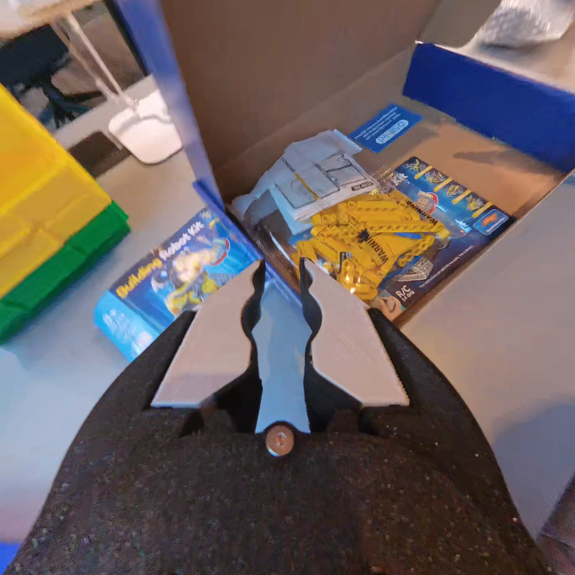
the box at (485, 81) depth estimate:
25.9 cm.
further back: pixel (72, 185) or pixel (167, 378):
Pixel (72, 185).
estimated depth of the booklet at (460, 205):
24.7 cm.
depth of pixel (190, 397):
6.4 cm.
the box at (485, 81) / the booklet at (460, 205) distance:
14.2 cm.
